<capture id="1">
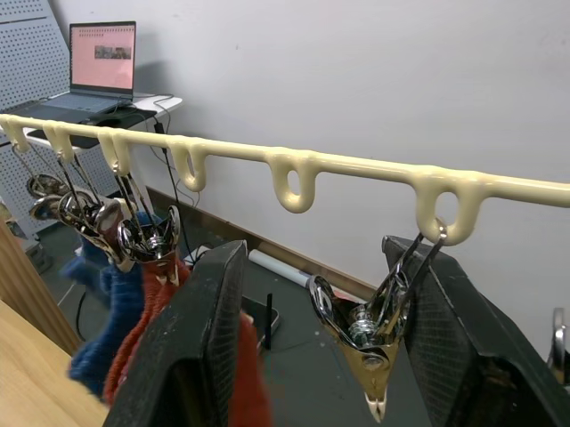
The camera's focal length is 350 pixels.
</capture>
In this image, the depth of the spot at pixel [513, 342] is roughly 0.061 metres.
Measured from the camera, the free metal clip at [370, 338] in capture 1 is 0.087 metres away.
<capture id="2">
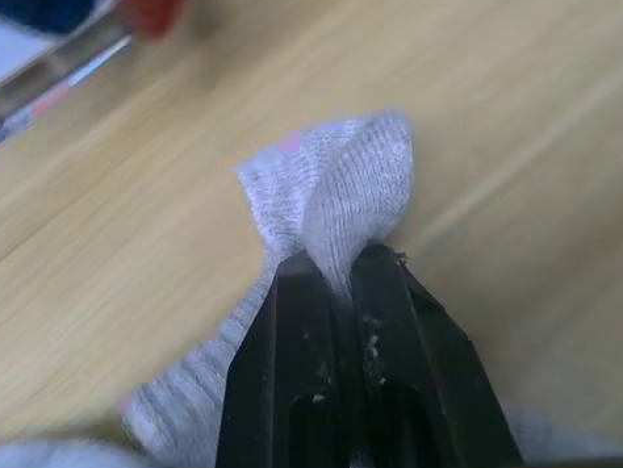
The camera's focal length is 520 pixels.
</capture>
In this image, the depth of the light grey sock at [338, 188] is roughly 0.095 metres.
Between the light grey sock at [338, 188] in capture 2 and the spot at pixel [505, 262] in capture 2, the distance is 0.047 metres.
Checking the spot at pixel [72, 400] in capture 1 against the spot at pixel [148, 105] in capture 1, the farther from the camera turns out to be the spot at pixel [148, 105] in capture 1.
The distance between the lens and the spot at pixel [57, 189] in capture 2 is 0.151 metres.
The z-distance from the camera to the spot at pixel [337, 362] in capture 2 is 0.076 metres.
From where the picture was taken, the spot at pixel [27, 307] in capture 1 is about 0.437 metres away.
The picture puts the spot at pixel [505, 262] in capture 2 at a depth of 0.118 metres.
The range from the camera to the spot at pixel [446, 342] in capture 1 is 0.068 metres.
